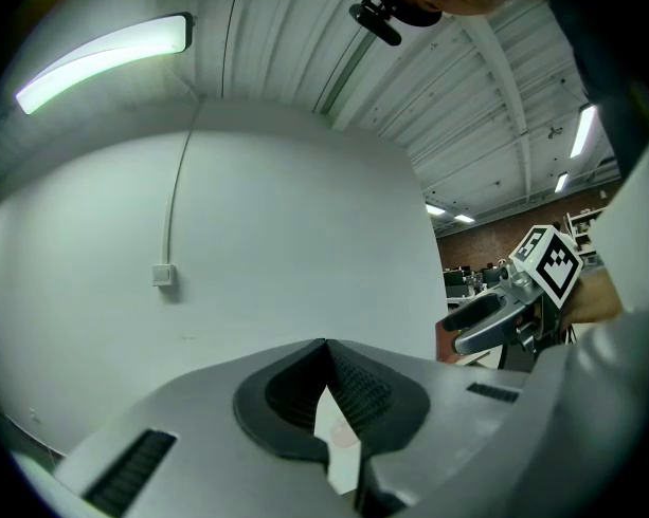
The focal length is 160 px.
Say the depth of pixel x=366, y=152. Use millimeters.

It's roughly 1229 mm from the lens.

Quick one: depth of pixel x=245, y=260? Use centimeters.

That's 67.9 cm.

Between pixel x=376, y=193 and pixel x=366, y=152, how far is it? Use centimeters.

Around 44.1 cm.

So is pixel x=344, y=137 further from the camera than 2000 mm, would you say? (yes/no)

No.

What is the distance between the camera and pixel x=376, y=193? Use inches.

45.2 in.

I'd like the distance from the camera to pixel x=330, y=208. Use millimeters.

Roughly 932 mm.

